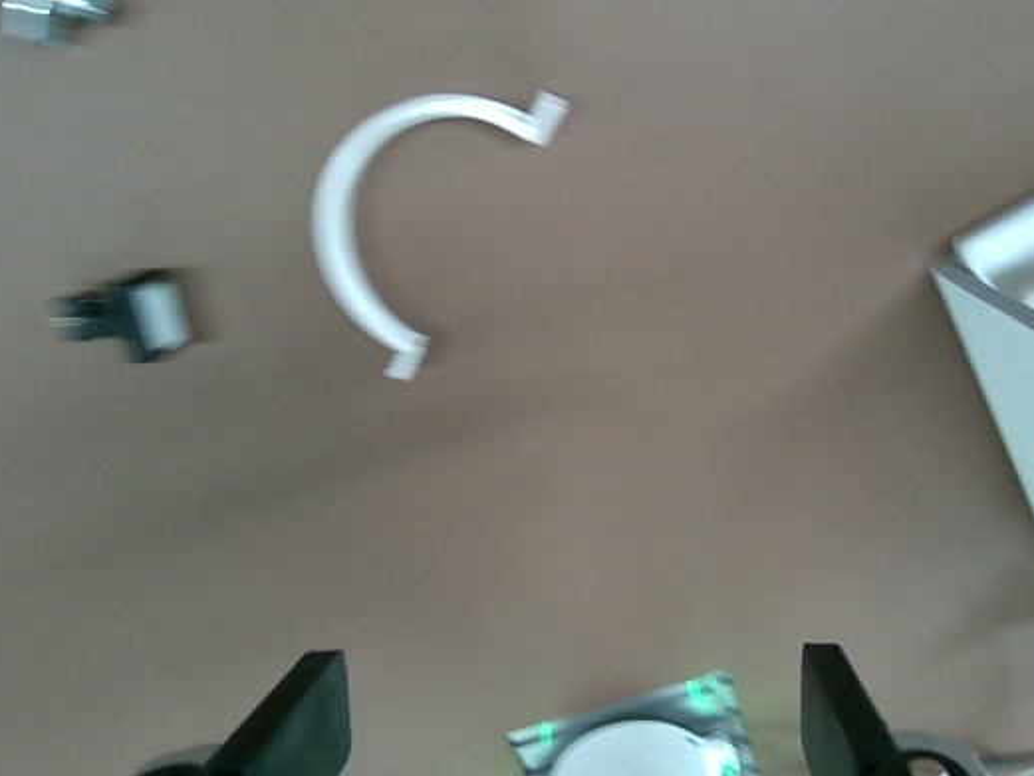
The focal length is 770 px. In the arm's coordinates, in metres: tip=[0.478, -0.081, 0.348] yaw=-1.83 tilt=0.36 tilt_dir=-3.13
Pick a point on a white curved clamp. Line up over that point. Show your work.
White curved clamp: pixel (534, 126)
Where the gripper would land: (551, 238)
Offset right in the picture ~ -0.006 m
Offset up in the picture ~ 0.070 m
Picture right, in the arm's axes = (cos(yaw), sin(yaw)) = (cos(-1.83), sin(-1.83)) = (-0.256, -0.967)
Picture up, in the arm's axes = (-sin(yaw), cos(yaw)) = (0.967, -0.256)
Move = offset right * picture right + offset up * picture up = -0.006 * (-0.256, -0.967) + 0.070 * (0.967, -0.256) = (0.069, -0.012) m
Target = tip + move = (0.478, -0.081) + (0.069, -0.012) = (0.547, -0.093) m
Length of the move = sqrt(0.069**2 + (-0.012)**2) = 0.070 m
Lined up before the move (within 0.02 m)? 0.070 >= 0.02, so no
